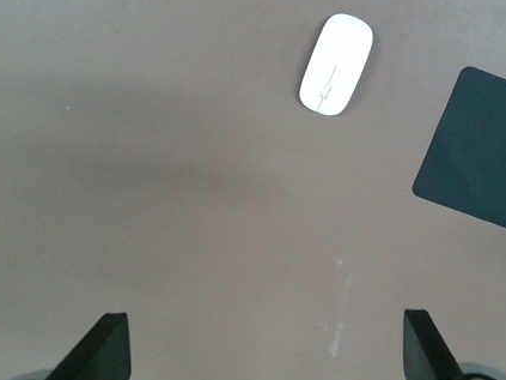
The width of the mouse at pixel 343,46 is 57 millimeters.
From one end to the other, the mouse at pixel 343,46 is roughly 114 millimeters.
